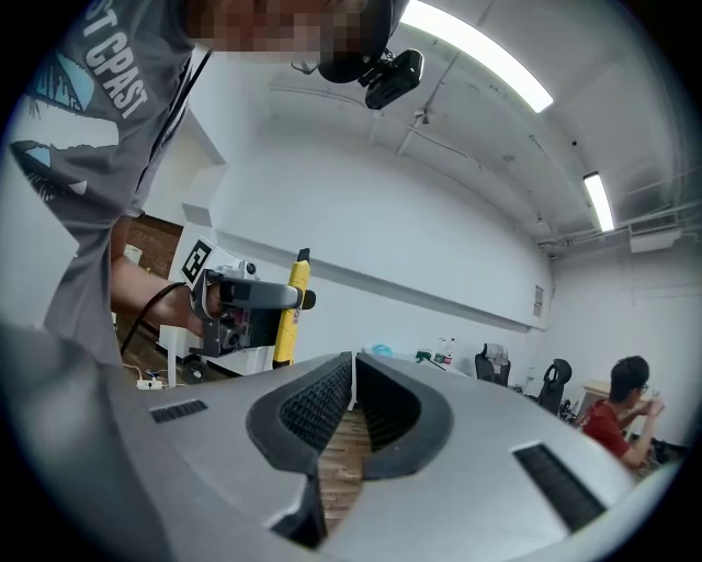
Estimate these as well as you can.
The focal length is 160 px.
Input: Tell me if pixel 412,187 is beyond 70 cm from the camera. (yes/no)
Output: yes
